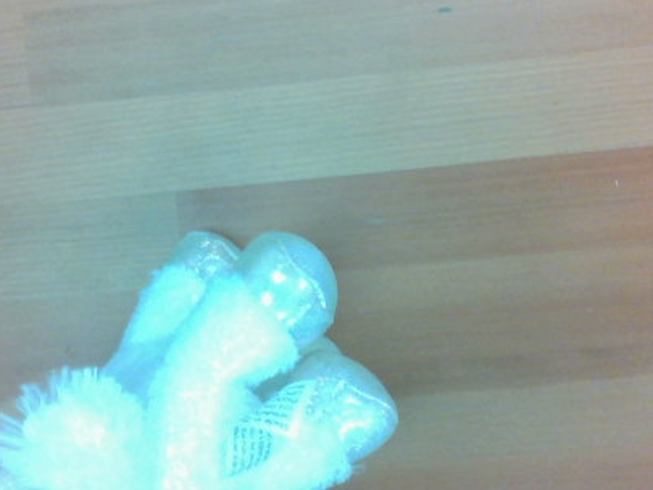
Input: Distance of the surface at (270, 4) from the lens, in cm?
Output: 38.4 centimeters
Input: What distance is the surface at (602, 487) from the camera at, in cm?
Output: 38.1 centimeters
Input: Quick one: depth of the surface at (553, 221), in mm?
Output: 384 millimeters
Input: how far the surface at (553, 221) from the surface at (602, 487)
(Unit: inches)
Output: 4.0 inches
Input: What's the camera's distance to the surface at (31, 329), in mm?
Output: 375 millimeters
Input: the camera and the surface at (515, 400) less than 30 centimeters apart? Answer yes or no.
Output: no
